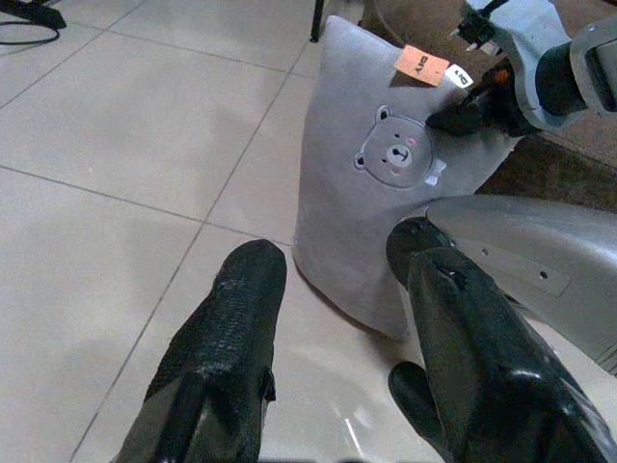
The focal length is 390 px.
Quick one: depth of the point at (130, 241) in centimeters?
70.0 centimeters
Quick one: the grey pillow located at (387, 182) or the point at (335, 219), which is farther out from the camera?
The point at (335, 219)
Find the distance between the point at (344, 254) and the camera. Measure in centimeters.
53.0 centimeters
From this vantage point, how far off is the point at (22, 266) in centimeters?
64.9 centimeters
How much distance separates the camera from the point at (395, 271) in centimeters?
42.6 centimeters
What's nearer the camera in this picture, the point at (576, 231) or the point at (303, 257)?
The point at (576, 231)
